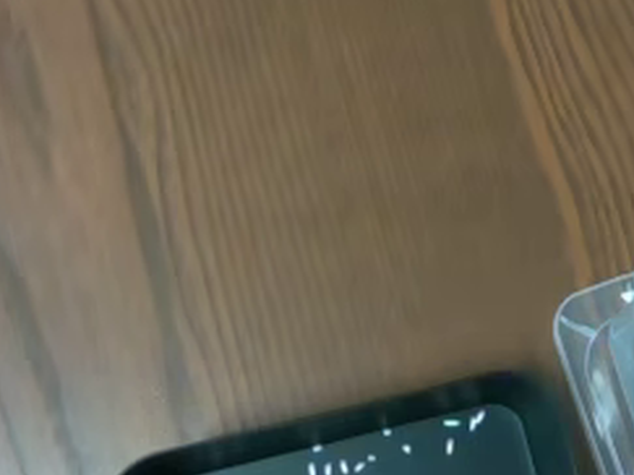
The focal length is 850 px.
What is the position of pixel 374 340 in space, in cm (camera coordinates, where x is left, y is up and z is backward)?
(-2.7, -4.8, -40.1)

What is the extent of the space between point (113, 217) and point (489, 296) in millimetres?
178

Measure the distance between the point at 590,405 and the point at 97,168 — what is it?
256 mm

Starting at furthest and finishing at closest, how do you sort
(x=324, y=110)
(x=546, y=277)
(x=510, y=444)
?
(x=324, y=110)
(x=546, y=277)
(x=510, y=444)

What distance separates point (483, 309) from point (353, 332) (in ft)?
0.207

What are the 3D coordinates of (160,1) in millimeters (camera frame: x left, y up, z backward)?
(72, 114, -459)

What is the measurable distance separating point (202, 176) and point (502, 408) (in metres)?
0.180

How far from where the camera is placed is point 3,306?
416mm

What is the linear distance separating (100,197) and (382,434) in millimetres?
171

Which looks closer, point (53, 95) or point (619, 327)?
point (619, 327)

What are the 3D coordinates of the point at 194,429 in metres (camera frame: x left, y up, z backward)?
(0.053, -0.086, -0.394)

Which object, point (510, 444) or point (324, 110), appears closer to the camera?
point (510, 444)

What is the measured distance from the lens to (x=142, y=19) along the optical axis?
0.456 meters

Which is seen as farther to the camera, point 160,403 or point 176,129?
point 176,129

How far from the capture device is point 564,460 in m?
0.372

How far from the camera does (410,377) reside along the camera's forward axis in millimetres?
395

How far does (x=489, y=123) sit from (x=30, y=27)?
224 mm

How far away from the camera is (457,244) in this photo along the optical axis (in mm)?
413

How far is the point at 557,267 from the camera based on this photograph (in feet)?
1.336

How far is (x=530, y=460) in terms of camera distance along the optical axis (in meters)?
0.376

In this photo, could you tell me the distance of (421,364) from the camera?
15.61 inches

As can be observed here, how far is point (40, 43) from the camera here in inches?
17.87

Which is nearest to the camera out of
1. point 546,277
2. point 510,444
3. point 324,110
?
point 510,444
